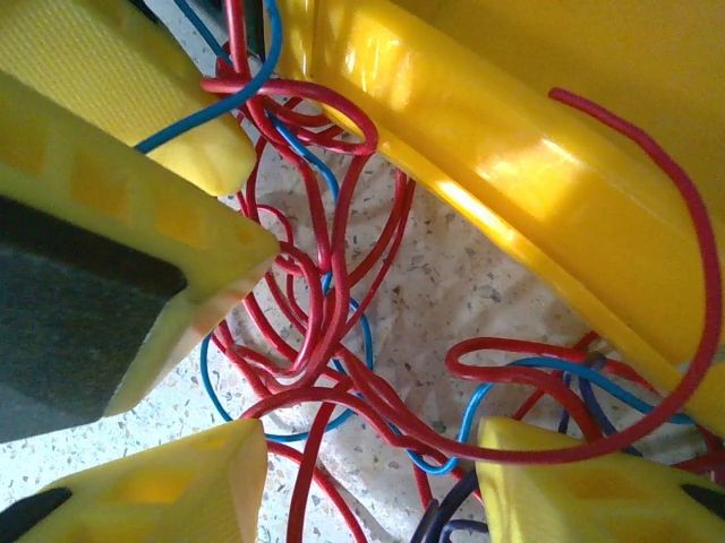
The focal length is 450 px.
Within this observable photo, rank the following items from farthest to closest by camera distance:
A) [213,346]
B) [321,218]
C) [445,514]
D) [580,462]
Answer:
[213,346] > [321,218] > [445,514] > [580,462]

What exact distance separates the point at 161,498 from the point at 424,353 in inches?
2.77

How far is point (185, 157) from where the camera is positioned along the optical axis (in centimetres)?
9.5

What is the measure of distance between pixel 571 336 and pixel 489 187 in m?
0.049

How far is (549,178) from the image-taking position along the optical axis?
0.229ft

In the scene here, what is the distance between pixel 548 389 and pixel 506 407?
29 mm

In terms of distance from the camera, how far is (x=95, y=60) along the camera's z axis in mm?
76

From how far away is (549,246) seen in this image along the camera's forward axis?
0.075 metres

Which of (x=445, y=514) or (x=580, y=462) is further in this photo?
(x=445, y=514)

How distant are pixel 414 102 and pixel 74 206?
2.26 inches

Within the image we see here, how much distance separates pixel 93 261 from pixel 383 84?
0.195 feet

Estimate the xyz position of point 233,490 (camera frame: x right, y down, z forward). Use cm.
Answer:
(-2.2, 3.6, 7.4)

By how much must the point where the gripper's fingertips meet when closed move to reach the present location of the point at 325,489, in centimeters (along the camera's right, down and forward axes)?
(-1.2, 2.4, 2.8)

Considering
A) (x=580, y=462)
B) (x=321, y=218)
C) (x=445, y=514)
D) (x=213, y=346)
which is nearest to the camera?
(x=580, y=462)

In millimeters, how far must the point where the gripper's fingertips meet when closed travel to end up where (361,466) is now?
32

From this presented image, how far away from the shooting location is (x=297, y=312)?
129 millimetres

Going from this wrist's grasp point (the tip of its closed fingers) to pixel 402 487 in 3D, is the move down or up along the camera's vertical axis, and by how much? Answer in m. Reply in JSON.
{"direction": "down", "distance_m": 0.021}

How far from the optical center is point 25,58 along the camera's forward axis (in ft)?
0.239

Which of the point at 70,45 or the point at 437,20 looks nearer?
the point at 70,45

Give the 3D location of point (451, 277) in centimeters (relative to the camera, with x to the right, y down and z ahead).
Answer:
(2.3, 0.0, 11.6)

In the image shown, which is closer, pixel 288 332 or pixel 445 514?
pixel 445 514

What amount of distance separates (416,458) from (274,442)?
0.043 m

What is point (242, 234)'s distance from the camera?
75 mm

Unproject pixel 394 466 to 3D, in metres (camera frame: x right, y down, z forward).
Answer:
(0.008, 0.050, 0.117)

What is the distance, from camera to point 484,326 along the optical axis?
4.41 inches

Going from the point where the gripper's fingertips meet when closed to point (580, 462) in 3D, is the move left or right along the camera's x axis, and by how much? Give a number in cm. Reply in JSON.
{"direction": "right", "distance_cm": 3.4}

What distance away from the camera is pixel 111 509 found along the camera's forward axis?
0.196 feet
